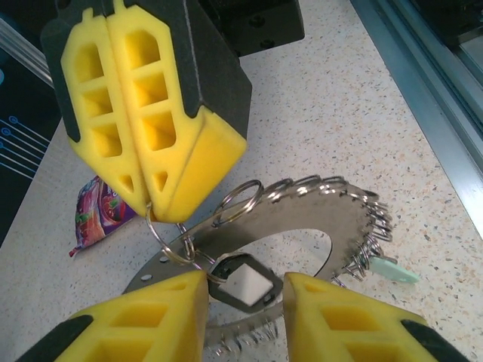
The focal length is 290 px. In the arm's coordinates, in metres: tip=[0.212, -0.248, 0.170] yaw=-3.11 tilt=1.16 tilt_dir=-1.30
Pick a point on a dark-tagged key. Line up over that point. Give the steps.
Dark-tagged key: pixel (242, 271)
Where the gripper would land: (355, 345)
Offset right in the image: about -0.006 m
Offset up in the image: about 0.009 m
Image right, in the arm's axes = (cos(yaw), sin(yaw)) = (cos(-3.11), sin(-3.11)) = (-1.000, -0.032)
Image up, in the arm's axes = (-sin(yaw), cos(yaw)) = (0.032, -1.000)
Move = offset right * image right + offset up * image up = -0.006 * (-1.000, -0.032) + 0.009 * (0.032, -1.000) = (0.006, -0.009) m
New position = tip + move = (0.212, -0.248) + (0.006, -0.009) = (0.218, -0.257) m
Length of the move = sqrt(0.006^2 + (-0.009)^2) = 0.011 m
Lined up before moving (within 0.02 m)? 0.011 < 0.02, so yes
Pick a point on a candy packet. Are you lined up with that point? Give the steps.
Candy packet: pixel (101, 211)
Where the gripper would land: (355, 345)
Offset right in the image: about -0.288 m
Offset up in the image: about 0.166 m
Image right, in the arm's axes = (cos(yaw), sin(yaw)) = (cos(-3.11), sin(-3.11)) = (-1.000, -0.032)
Image up, in the arm's axes = (-sin(yaw), cos(yaw)) = (0.032, -1.000)
Move = offset right * image right + offset up * image up = -0.288 * (-1.000, -0.032) + 0.166 * (0.032, -1.000) = (0.293, -0.157) m
New position = tip + move = (0.212, -0.248) + (0.293, -0.157) = (0.505, -0.405) m
Length of the move = sqrt(0.293^2 + (-0.157)^2) = 0.332 m
Lined up (within 0.02 m)? 0.332 >= 0.02, so no
